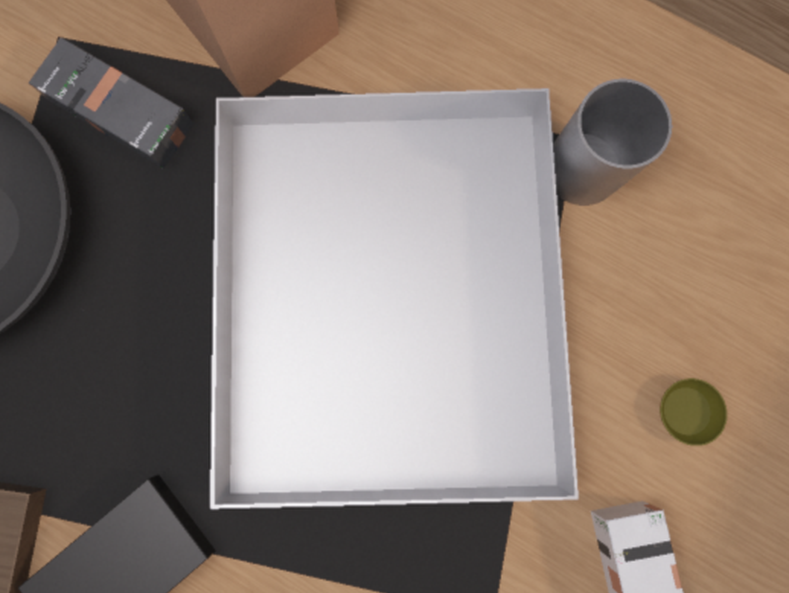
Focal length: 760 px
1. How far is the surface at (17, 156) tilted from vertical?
roughly 60 degrees
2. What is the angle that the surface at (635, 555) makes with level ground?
roughly 0 degrees
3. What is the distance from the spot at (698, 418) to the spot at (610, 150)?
roughly 238 millimeters
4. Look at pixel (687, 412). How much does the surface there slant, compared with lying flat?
roughly 0 degrees
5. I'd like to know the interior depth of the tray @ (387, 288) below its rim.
roughly 61 millimeters
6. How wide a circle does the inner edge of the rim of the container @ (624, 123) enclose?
roughly 64 millimeters
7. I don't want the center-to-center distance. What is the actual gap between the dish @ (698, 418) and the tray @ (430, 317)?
roughly 82 millimeters
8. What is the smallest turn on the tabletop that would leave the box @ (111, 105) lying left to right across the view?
roughly 31 degrees
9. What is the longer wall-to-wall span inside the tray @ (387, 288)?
roughly 315 millimeters
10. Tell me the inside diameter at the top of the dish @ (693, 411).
roughly 51 millimeters
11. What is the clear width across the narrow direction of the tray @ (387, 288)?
roughly 267 millimeters
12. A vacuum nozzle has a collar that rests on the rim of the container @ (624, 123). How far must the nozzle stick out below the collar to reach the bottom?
roughly 117 millimeters
